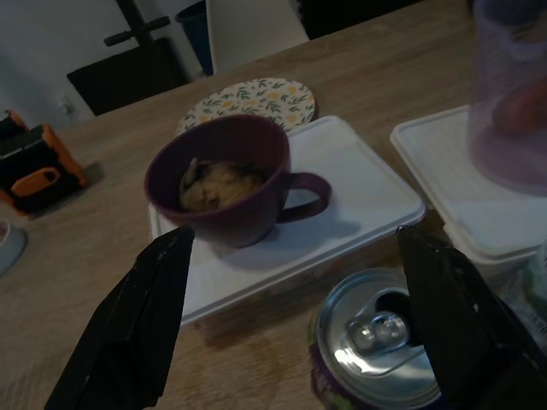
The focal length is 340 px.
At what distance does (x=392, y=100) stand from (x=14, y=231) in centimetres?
47.6

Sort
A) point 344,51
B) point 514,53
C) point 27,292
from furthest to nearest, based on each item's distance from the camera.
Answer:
point 344,51 > point 27,292 > point 514,53

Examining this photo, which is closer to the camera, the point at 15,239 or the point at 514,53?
the point at 514,53

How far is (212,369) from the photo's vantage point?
0.25 meters

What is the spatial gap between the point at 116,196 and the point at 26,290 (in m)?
0.14

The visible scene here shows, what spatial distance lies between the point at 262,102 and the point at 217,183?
0.28 m

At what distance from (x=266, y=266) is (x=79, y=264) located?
227 mm

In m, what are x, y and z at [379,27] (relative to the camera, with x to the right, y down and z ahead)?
(0.174, -0.295, 0.560)

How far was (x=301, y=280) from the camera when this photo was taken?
273mm

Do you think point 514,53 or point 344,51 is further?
point 344,51

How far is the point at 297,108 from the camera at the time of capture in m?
0.45

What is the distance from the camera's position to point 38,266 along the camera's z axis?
14.33 inches

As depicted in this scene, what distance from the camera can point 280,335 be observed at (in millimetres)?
254

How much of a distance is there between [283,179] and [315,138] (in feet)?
0.43

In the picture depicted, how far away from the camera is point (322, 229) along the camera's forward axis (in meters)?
0.25

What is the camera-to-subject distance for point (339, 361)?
0.16m

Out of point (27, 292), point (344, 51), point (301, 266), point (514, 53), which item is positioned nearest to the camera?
point (514, 53)

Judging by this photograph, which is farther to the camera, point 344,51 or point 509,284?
point 344,51

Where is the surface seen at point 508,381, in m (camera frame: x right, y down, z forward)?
(0.044, 0.033, 0.063)

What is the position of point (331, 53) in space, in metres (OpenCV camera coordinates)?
(0.091, -0.242, 0.540)

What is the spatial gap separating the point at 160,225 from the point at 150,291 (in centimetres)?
23.3

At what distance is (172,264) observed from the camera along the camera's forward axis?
8.5 centimetres

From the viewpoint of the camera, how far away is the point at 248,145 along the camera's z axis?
257 millimetres
